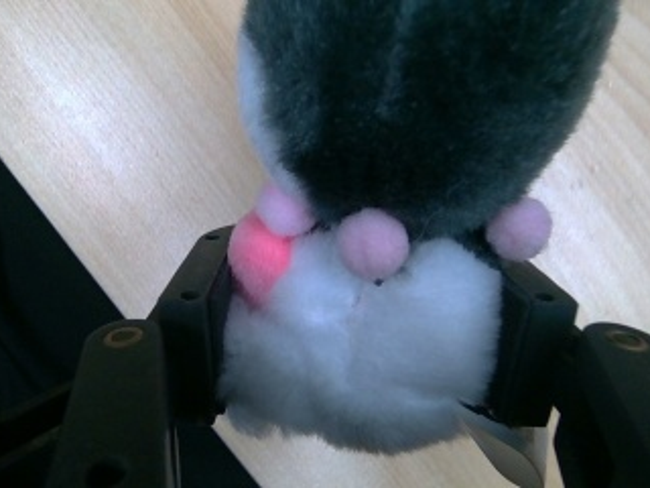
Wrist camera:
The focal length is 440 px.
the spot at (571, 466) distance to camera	7.3 cm
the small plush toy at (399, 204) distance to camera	7.5 cm
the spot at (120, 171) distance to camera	17.3 cm
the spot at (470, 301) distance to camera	8.6 cm
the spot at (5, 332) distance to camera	21.6 cm
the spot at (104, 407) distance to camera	5.5 cm
